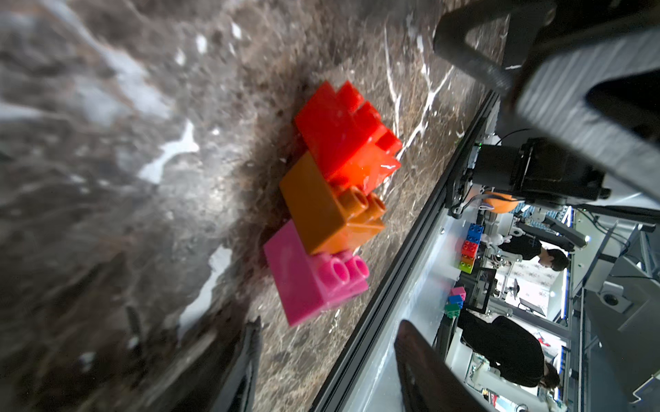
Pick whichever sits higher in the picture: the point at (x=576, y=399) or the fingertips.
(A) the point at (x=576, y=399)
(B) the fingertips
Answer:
B
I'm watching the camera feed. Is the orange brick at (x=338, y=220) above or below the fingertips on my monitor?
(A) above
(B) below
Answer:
A
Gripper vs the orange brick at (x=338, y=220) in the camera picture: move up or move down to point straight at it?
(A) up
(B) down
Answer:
A
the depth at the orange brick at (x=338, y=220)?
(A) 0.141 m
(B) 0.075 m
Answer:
B
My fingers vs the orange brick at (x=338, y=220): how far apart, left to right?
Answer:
right by 0.004 m
